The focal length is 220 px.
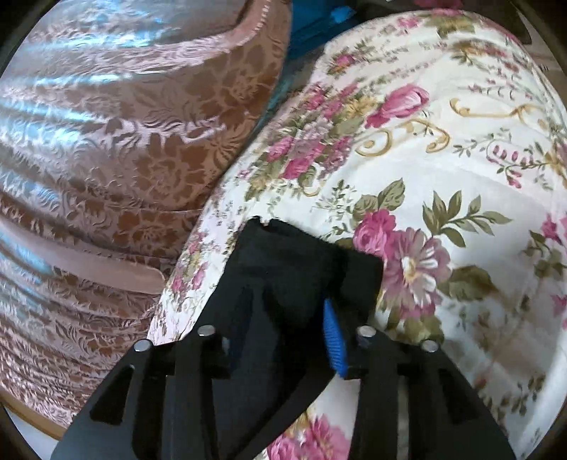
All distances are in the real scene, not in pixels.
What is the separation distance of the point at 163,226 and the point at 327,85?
506 mm

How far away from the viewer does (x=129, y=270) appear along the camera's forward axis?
45.8cm

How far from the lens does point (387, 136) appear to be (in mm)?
143

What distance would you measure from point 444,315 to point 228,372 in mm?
89

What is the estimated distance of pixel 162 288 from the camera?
53.8 cm

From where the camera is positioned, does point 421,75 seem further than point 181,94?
No

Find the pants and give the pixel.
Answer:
[304, 262]

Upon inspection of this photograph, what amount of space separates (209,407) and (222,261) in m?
0.276

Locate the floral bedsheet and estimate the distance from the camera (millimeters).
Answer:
(442, 159), 99 millimeters

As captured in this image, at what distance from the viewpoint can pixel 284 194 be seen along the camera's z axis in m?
0.250

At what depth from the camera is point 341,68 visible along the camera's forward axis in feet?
0.898

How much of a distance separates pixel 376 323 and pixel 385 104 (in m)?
0.190

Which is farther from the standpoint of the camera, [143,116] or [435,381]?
[143,116]

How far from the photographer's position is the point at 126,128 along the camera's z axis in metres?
0.317

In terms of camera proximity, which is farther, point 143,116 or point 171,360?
point 143,116

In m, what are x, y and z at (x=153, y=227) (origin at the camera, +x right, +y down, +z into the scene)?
(-0.341, -0.026, 0.501)

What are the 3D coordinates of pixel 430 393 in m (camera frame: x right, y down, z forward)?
(0.045, 0.048, 0.042)

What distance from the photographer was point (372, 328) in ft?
0.251

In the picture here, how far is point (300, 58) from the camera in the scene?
40.0cm
